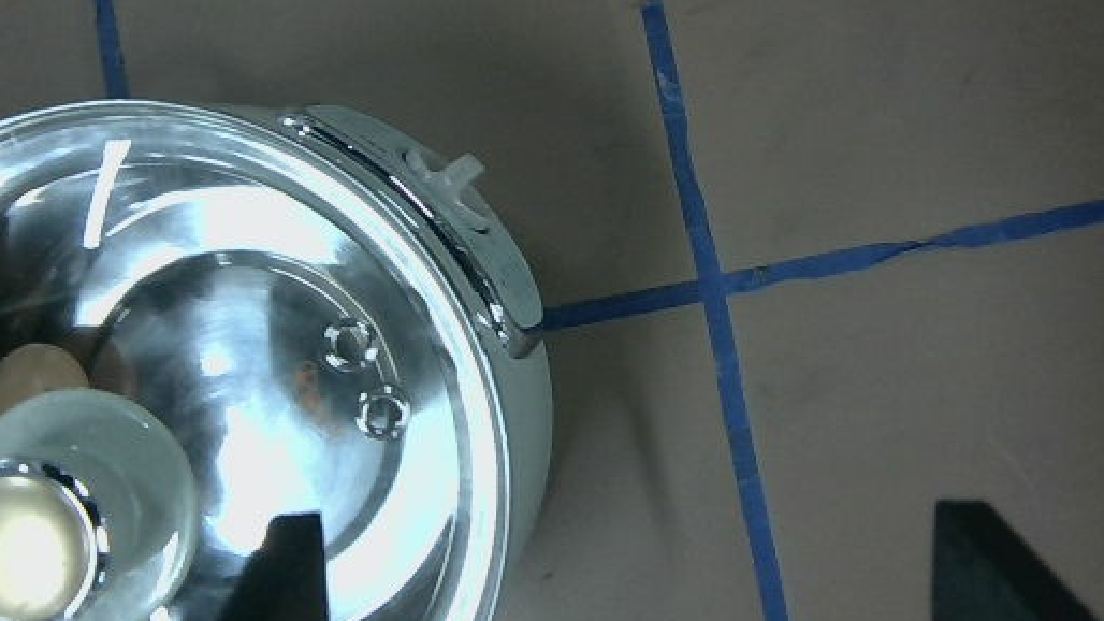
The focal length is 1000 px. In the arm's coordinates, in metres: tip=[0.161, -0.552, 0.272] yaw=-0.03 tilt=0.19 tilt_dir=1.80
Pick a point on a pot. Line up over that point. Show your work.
Pot: at (527, 405)
Going straight down, the gripper lands at: (610, 345)
Offset right in the picture: about -0.029 m
Offset up in the picture: about -0.009 m
Picture right, in the arm's axes = (cos(yaw), sin(yaw)) = (cos(-0.03), sin(-0.03)) = (1.000, -0.030)
Picture up, in the arm's axes = (-sin(yaw), cos(yaw)) = (0.030, 1.000)
Move = offset right * picture right + offset up * picture up = -0.029 * (1.000, -0.030) + (-0.009) * (0.030, 1.000) = (-0.029, -0.008) m
New position = tip + move = (0.161, -0.552) + (-0.029, -0.008) = (0.132, -0.560) m
Length of the move = sqrt((-0.029)^2 + (-0.008)^2) = 0.030 m
Already lined up (within 0.02 m)? 0.030 >= 0.02, so no
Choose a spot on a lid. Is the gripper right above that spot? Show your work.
Lid: at (254, 299)
Going straight down, the gripper lands at: (610, 345)
Offset right in the picture: about -0.142 m
Offset up in the picture: about 0.024 m
Picture right, in the arm's axes = (cos(yaw), sin(yaw)) = (cos(-0.03), sin(-0.03)) = (1.000, -0.030)
Picture up, in the arm's axes = (-sin(yaw), cos(yaw)) = (0.030, 1.000)
Move = offset right * picture right + offset up * picture up = -0.142 * (1.000, -0.030) + 0.024 * (0.030, 1.000) = (-0.141, 0.028) m
New position = tip + move = (0.161, -0.552) + (-0.141, 0.028) = (0.020, -0.524) m
Length of the move = sqrt((-0.141)^2 + 0.028^2) = 0.144 m
Lined up (within 0.02 m)? 0.144 >= 0.02, so no
